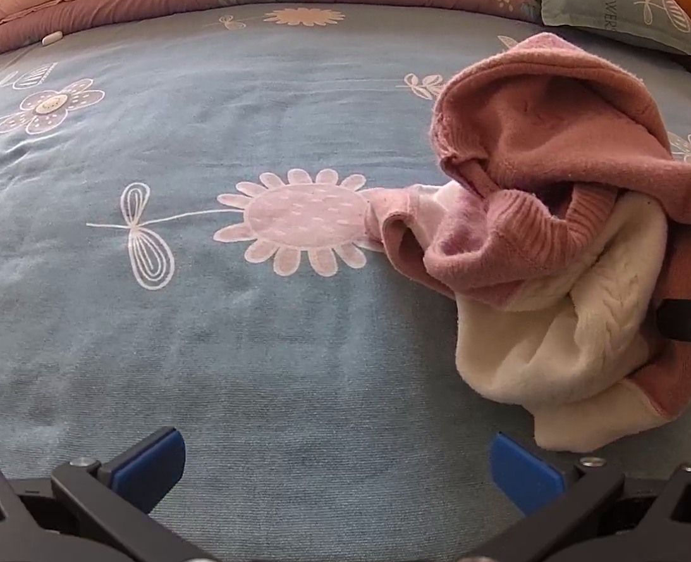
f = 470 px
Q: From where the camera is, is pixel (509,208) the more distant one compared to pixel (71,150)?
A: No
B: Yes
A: A
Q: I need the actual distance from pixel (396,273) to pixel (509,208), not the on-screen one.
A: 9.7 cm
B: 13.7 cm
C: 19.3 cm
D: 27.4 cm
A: B
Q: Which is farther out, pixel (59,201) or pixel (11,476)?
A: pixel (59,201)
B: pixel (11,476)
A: A
